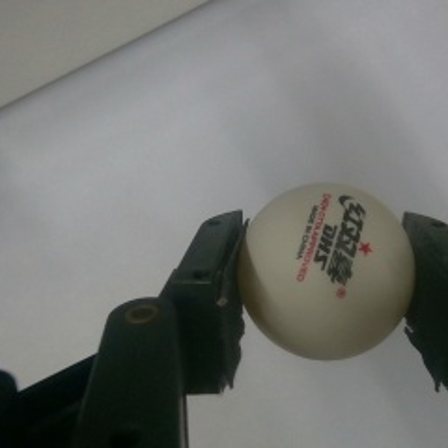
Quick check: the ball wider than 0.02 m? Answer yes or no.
Yes.
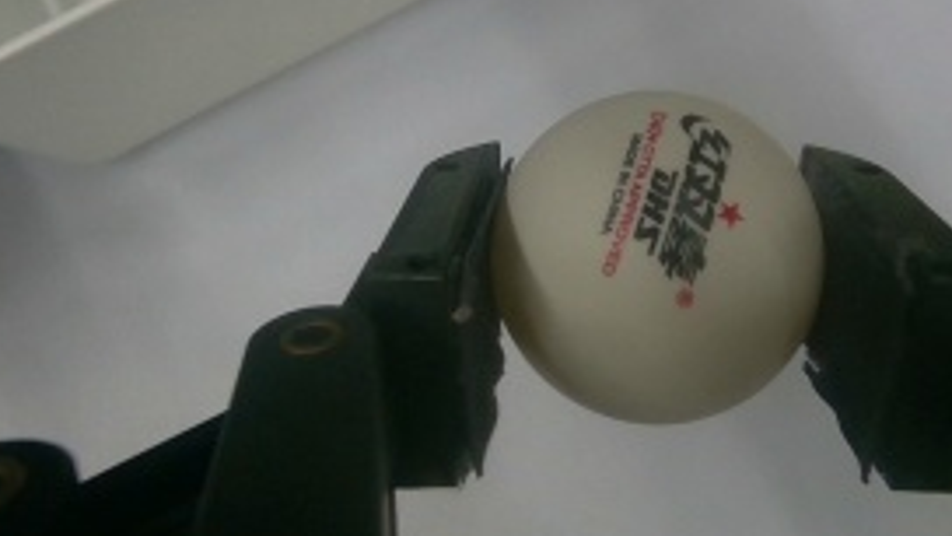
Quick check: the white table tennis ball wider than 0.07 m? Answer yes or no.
No.
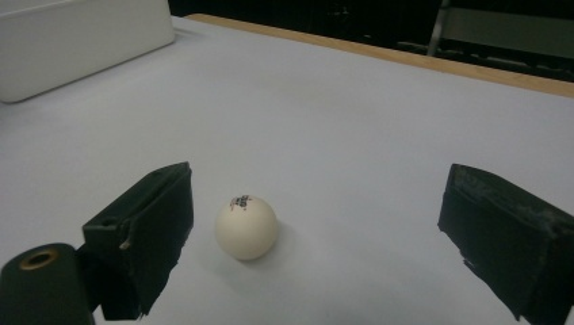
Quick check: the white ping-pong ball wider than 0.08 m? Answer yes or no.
No.
